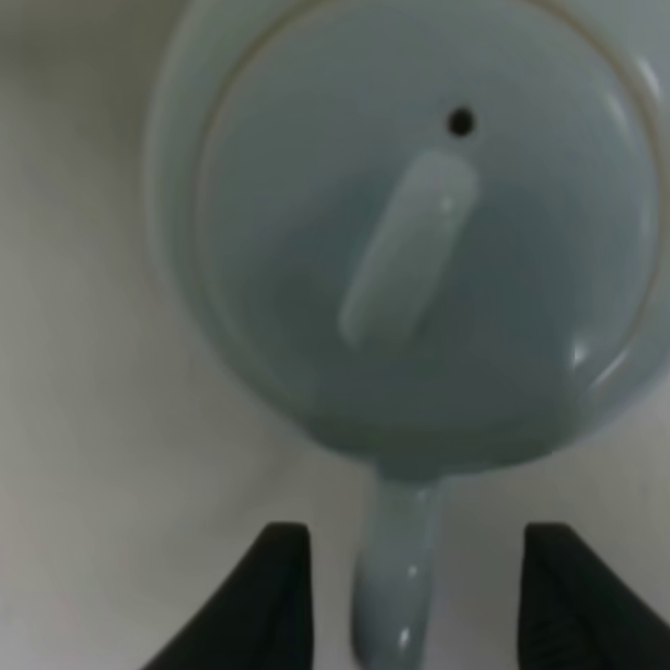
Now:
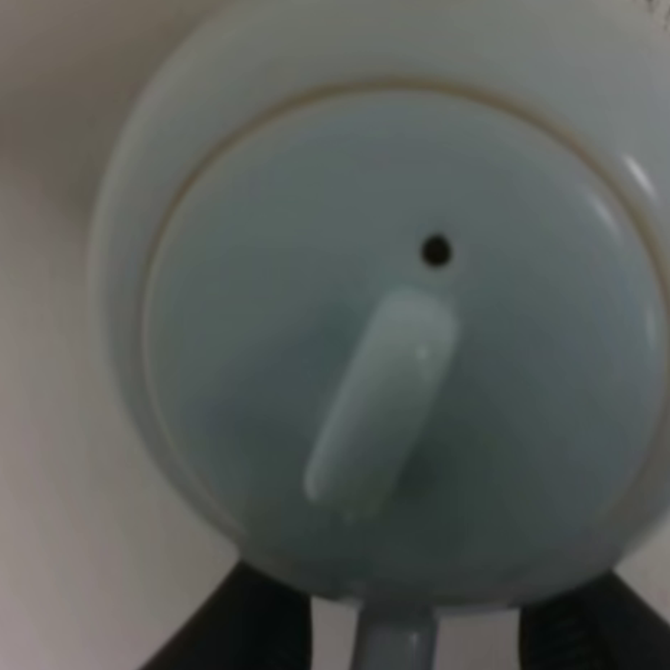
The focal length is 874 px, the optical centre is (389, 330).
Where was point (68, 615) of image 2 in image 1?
[84, 506]
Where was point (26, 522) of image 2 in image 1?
[46, 416]
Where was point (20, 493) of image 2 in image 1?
[41, 388]
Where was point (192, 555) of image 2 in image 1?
[203, 449]
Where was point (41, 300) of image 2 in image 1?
[63, 201]
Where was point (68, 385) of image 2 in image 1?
[88, 284]
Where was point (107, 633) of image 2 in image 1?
[121, 523]
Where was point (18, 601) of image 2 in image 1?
[36, 492]
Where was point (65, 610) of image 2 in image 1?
[82, 500]
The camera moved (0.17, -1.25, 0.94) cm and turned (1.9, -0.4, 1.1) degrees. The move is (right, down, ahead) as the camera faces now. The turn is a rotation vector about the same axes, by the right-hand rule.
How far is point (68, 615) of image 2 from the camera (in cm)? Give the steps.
Match in image 1: (84, 506)
Lens distortion: small
With the camera's turn undone = (84, 506) rotated by (-1.9, 0.4, -1.1) degrees = (92, 542)
Parallax in y = 542 - 615 = -73 px
Pixels from centre = 542 - 330 = 212 px
Depth = (focal length × move down - pixels from centre × move ahead) / parallax = (874 × (-1.25) - 212 × 0.94) / (-73) = (-1092.5 - 199.28) / (-73) = -1291.78 / (-73) = 17.7 cm
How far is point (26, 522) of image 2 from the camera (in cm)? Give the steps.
Match in image 1: (46, 416)
Lens distortion: small
With the camera's turn undone = (46, 416) rotated by (-1.9, 0.4, -1.1) degrees = (54, 452)
Parallax in y = 452 - 522 = -70 px
Pixels from centre = 452 - 330 = 122 px
Depth = (focal length × move down - pixels from centre × move ahead) / parallax = (874 × (-1.25) - 122 × 0.94) / (-70) = (-1092.5 - 114.68) / (-70) = -1207.18 / (-70) = 17.2 cm
